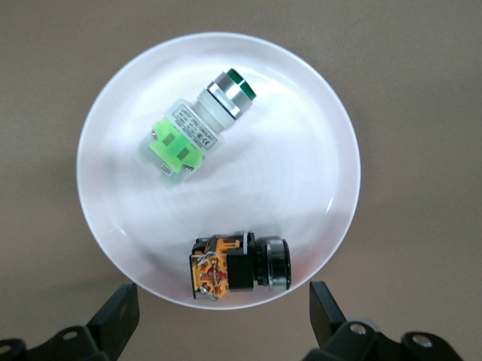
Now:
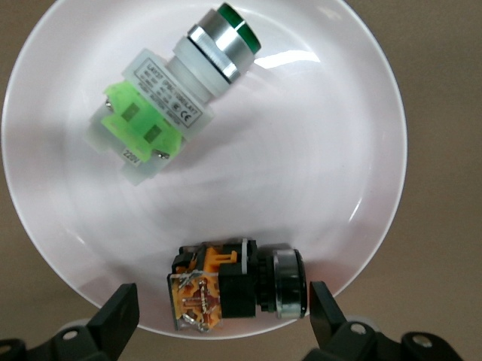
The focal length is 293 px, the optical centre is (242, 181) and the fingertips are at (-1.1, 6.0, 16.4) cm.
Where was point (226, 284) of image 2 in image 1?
[232, 262]
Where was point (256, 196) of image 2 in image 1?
[254, 199]
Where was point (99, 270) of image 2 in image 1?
[136, 256]
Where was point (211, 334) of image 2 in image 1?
[220, 303]
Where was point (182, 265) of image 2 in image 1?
[199, 250]
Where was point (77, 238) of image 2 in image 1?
[120, 230]
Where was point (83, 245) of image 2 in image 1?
[124, 236]
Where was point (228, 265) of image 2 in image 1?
[233, 249]
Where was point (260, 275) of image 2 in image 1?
[257, 257]
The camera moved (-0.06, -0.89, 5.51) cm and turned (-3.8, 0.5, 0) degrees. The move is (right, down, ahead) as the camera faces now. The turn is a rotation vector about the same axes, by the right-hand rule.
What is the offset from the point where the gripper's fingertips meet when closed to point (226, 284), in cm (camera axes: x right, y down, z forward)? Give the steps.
Same point in image 1: (232, 262)
Lens distortion: small
Without the rotation = (232, 262) rotated by (3.8, -0.5, 0) degrees = (230, 241)
Parallax in y = 241 − 284 = -43 px
Pixels from centre = 241 − 181 = 60 px
Depth = (focal length × move down − pixels from centre × move ahead) ÷ parallax = (293 × (-0.89) − 60 × 5.51) ÷ (-43) = (-260.77 − 330.6) ÷ (-43) = -591.37 ÷ (-43) = 13.8 cm
Right of the camera = (x − centre x) × depth ÷ focal length = (226 − 242) × 13.8 ÷ 293 = -0.8 cm
Down from the camera = (y − centre y) × depth ÷ focal length = (284 − 181) × 13.8 ÷ 293 = 4.9 cm
From the fingertips = (right, down, depth) − fingertips = (-0.8, 4.9, 13.8) − (-1.1, 6.0, 16.4) = (0.3, -1.1, -2.6) cm
If I closed now, would that point be between the fingertips? maybe
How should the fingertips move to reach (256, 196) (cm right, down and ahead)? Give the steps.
Same point in image 1: (254, 199)
Lens distortion: small
Without the rotation = (254, 199) rotated by (3.8, -0.5, 0) degrees = (251, 180)
Parallax in y = 180 − 196 = -16 px
Pixels from centre = 180 − 181 = -1 px
Depth = (focal length × move down − pixels from centre × move ahead) ÷ parallax = (293 × (-0.89) − (-1) × 5.51) ÷ (-16) = (-260.77 − (-5.51)) ÷ (-16) = -255.26 ÷ (-16) = 16.0 cm
Right of the camera = (x − centre x) × depth ÷ focal length = (256 − 242) × 16.0 ÷ 293 = 0.8 cm
Down from the camera = (y − centre y) × depth ÷ focal length = (196 − 181) × 16.0 ÷ 293 = 0.8 cm
From the fingertips = (right, down, depth) − fingertips = (0.8, 0.8, 16.0) − (-1.1, 6.0, 16.4) = (1.9, -5.2, -0.4) cm
If I closed now, would that point be between the fingertips? no
